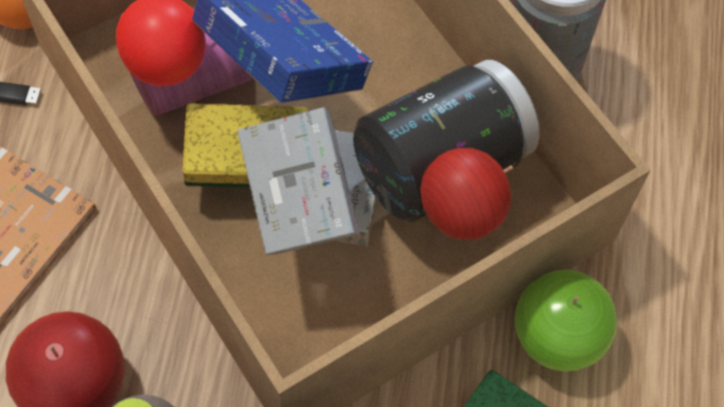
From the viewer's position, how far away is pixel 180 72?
0.869 metres

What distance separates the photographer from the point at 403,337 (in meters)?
0.799

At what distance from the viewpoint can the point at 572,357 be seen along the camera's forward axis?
829 mm

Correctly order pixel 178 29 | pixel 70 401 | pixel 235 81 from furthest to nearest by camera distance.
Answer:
pixel 235 81
pixel 178 29
pixel 70 401

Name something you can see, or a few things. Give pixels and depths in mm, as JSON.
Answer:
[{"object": "plug", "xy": [11, 92], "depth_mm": 962}, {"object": "box", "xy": [298, 181], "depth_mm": 813}]

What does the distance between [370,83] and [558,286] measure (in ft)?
0.829

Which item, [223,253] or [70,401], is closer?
[70,401]

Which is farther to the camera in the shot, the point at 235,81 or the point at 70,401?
the point at 235,81

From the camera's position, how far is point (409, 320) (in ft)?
2.540

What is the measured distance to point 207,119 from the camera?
2.940ft

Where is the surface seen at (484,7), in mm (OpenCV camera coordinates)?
(94, -151, 904)

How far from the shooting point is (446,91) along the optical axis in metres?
0.853

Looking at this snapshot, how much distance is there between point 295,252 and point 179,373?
0.127 meters

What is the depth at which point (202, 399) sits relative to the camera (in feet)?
2.821

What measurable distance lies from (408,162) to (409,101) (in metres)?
0.053

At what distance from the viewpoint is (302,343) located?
34.54 inches

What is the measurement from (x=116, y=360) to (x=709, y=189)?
48.2 centimetres

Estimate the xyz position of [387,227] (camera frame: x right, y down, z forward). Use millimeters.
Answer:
(20, 19, 921)
